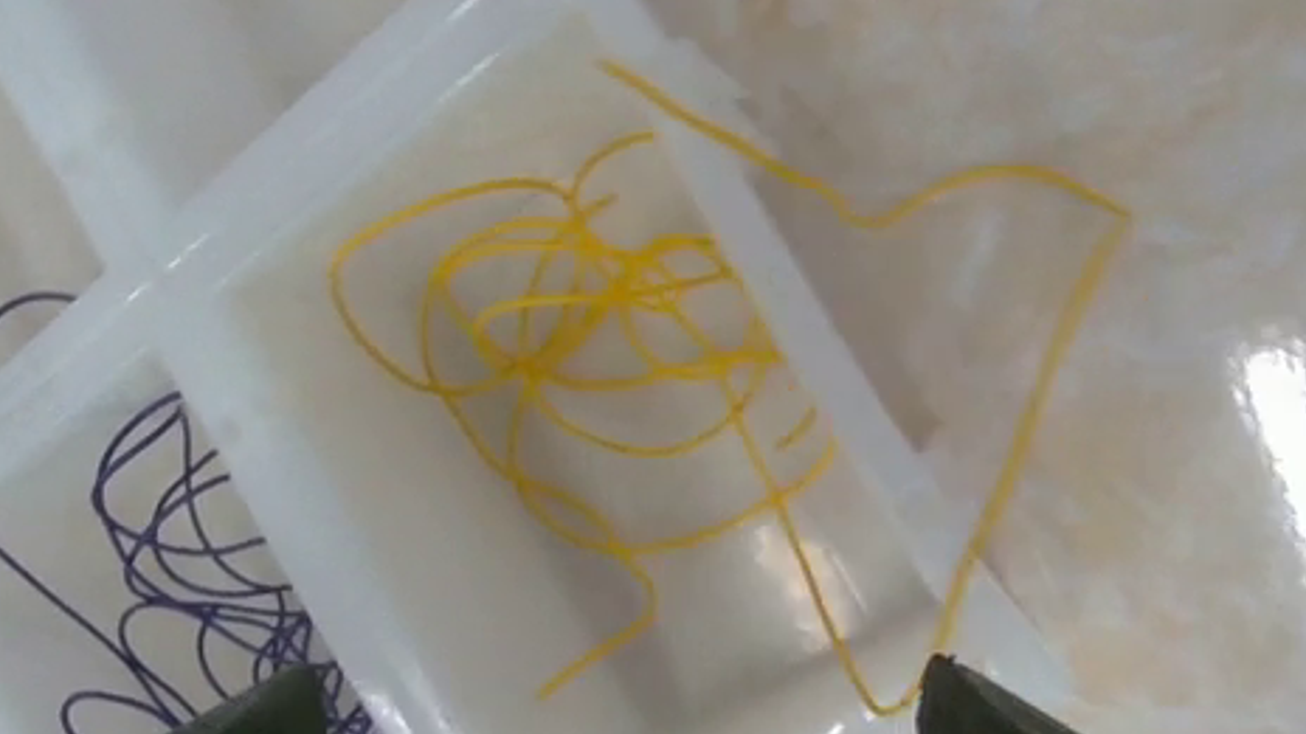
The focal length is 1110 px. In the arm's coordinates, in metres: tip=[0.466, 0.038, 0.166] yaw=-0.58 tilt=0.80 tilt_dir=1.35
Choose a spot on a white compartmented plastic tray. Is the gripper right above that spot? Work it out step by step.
White compartmented plastic tray: pixel (130, 77)
Spot straight below the gripper: (821, 541)
Gap right in the picture ≈ -0.149 m
Gap up in the picture ≈ 0.108 m
Picture right, in the arm's axes = (cos(yaw), sin(yaw)) = (cos(-0.58), sin(-0.58)) = (0.836, -0.548)
Picture up, in the arm's axes = (-sin(yaw), cos(yaw)) = (0.548, 0.836)
Move = gap right × picture right + gap up × picture up = -0.149 × (0.836, -0.548) + 0.108 × (0.548, 0.836) = (-0.065, 0.172) m
Goal = tip + move = (0.466, 0.038) + (-0.065, 0.172) = (0.401, 0.210) m
Distance to move = √((-0.065)² + 0.172²) = 0.184 m
Lined up (within 0.02 m)? 0.184 ≥ 0.02, so no
